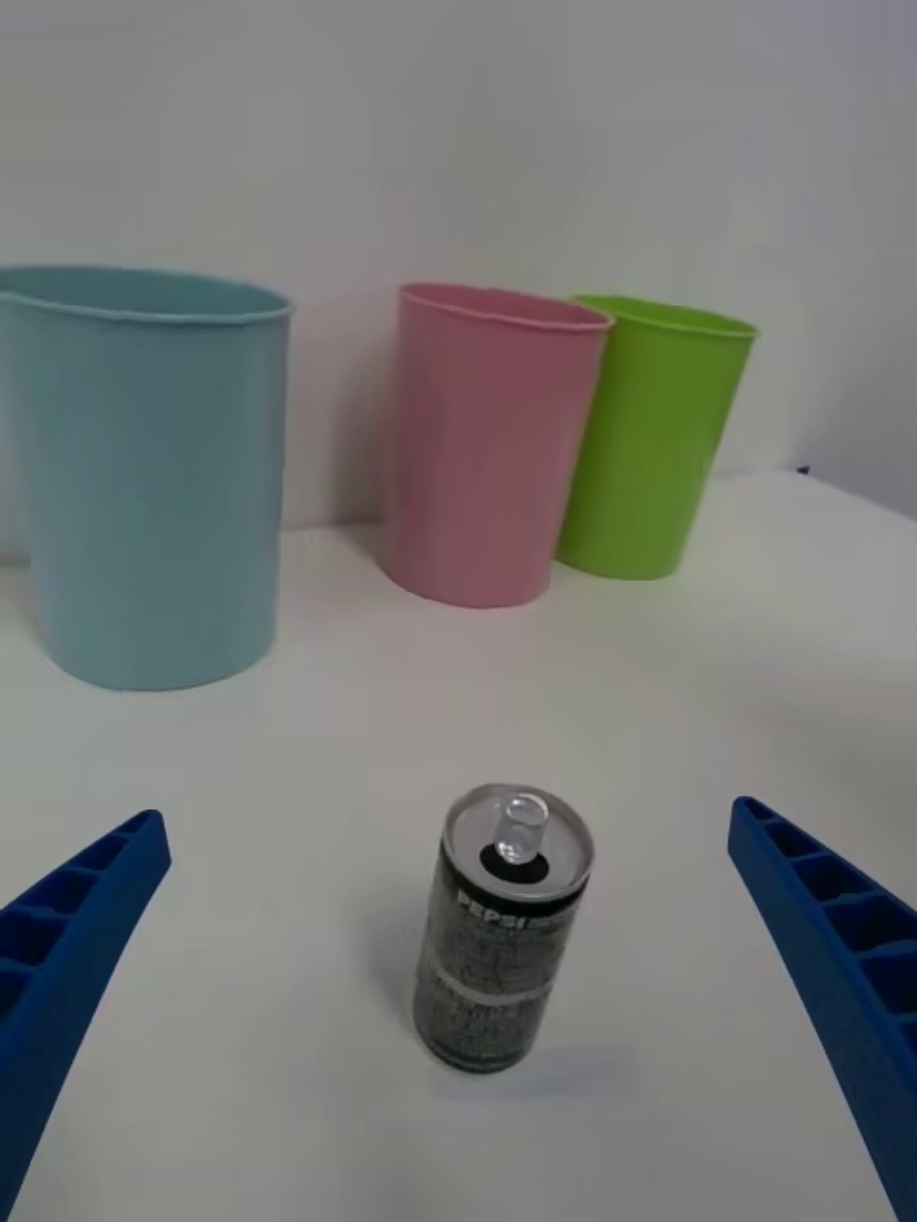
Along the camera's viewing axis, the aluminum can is 241 millimetres out.
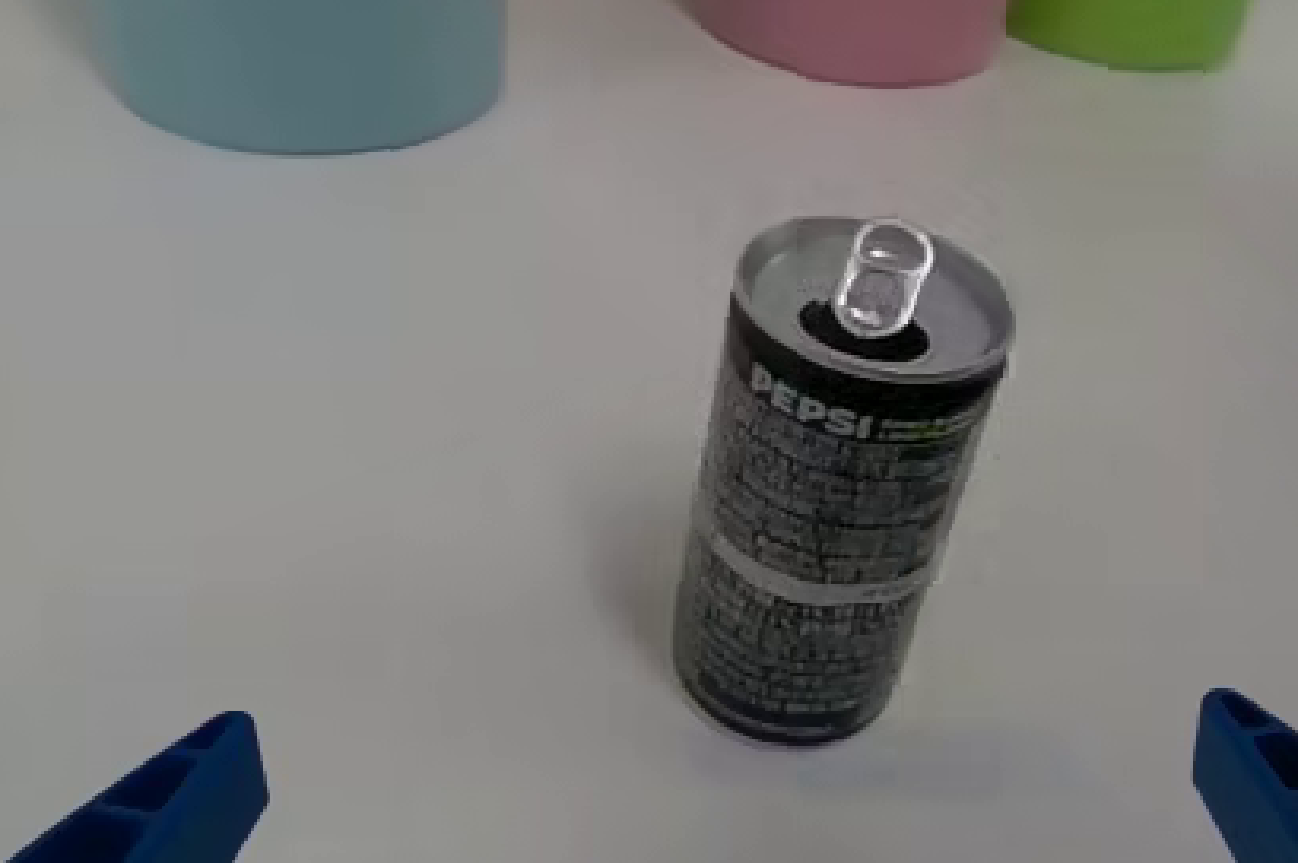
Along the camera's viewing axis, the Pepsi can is 224 millimetres out.
